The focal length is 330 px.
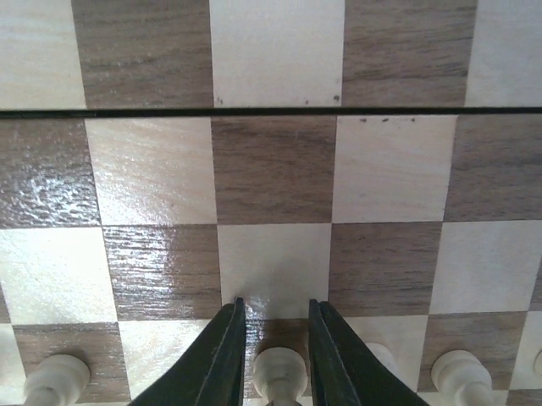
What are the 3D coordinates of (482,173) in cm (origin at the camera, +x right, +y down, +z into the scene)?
(5.6, -0.8, 8.6)

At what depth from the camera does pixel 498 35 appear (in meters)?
0.077

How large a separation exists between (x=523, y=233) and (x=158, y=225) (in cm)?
10.0

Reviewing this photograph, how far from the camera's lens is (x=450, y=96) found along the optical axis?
8.1 cm

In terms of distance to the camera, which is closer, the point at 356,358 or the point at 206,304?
the point at 356,358

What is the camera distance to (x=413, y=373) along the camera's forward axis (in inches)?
4.11

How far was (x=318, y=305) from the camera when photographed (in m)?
0.086

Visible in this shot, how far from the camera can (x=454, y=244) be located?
0.092 meters

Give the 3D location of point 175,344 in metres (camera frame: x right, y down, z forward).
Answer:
(-0.028, 0.042, 0.099)

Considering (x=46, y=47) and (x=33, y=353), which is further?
(x=33, y=353)

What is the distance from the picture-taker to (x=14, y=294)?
0.303 ft

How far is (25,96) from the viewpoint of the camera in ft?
0.255

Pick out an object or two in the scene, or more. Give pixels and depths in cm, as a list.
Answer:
- cream pawn [279, 376]: 9.3 cm

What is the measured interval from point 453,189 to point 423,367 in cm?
5.8

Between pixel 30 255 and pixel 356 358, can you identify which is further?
pixel 30 255

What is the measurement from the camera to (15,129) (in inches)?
3.15

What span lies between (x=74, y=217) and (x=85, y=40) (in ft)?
0.144

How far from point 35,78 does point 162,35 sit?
3.2cm
